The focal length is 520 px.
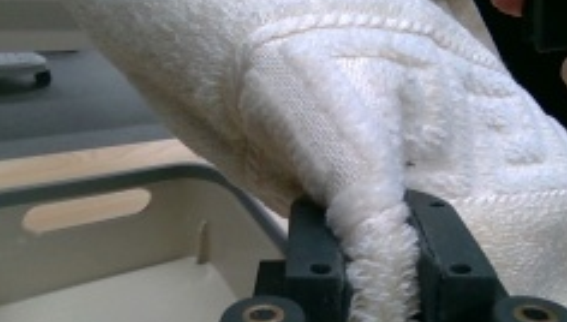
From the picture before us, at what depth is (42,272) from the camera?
364 millimetres

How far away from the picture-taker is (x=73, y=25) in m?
1.42

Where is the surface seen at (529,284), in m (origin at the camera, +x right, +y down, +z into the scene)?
(0.057, 0.028, 0.115)

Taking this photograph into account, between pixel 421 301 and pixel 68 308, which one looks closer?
pixel 421 301

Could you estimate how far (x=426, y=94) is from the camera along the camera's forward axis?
119 millimetres

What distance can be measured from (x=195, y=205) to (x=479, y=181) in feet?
1.00

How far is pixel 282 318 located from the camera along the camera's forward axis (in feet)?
0.23

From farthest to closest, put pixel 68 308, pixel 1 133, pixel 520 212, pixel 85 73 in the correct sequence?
pixel 85 73, pixel 1 133, pixel 68 308, pixel 520 212

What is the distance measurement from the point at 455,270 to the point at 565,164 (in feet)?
0.25

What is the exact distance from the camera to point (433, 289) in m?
0.08

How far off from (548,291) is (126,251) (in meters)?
0.33

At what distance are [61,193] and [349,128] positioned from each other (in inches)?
11.83

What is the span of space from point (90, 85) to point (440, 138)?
1972 millimetres

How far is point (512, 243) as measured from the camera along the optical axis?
4.42 inches

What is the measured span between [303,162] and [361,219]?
16 millimetres

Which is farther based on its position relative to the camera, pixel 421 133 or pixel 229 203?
pixel 229 203

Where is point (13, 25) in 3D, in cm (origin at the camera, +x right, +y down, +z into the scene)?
(-65.8, -32.9, 134.1)

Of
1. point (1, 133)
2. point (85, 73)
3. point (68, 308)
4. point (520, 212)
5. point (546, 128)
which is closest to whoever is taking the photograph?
point (520, 212)

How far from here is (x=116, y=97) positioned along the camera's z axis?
1.88 meters

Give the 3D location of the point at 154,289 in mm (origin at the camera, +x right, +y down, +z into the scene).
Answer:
(-96, 97, 392)

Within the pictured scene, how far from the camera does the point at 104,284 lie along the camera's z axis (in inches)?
15.29

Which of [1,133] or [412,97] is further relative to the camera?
[1,133]

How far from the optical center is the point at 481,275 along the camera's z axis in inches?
2.93
